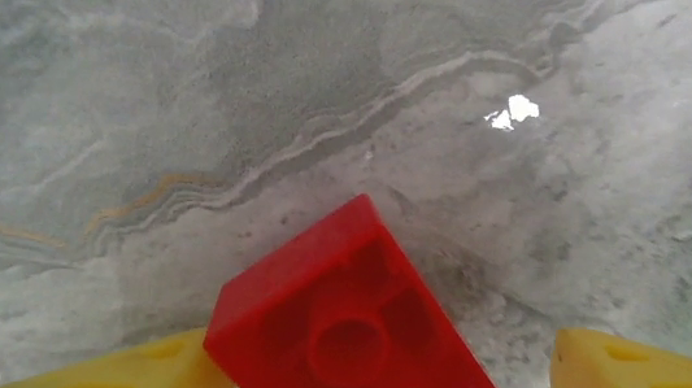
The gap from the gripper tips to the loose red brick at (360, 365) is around 1.5 centimetres.
